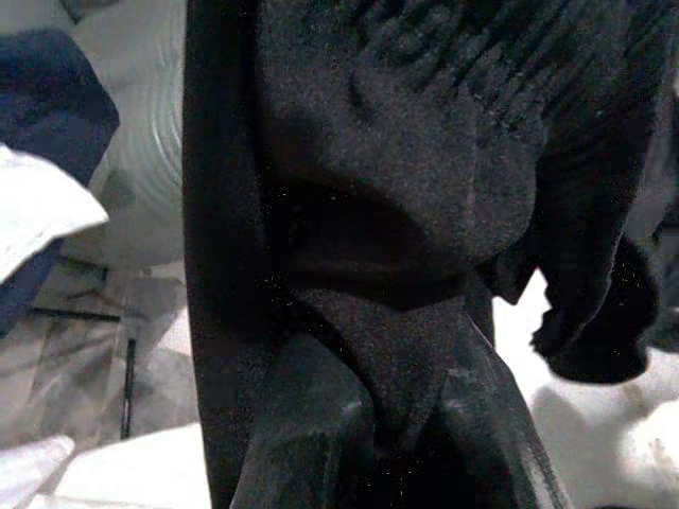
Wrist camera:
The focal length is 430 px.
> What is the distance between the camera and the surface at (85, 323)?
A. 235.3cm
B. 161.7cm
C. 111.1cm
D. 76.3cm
C. 111.1cm
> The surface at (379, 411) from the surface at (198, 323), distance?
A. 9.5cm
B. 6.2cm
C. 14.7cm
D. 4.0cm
D. 4.0cm
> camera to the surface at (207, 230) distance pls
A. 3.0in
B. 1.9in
A. 3.0in
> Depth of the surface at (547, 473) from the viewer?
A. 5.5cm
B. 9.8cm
A. 5.5cm
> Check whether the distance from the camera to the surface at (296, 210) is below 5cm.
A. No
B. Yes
A. No
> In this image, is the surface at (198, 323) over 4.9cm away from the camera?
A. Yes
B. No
A. Yes
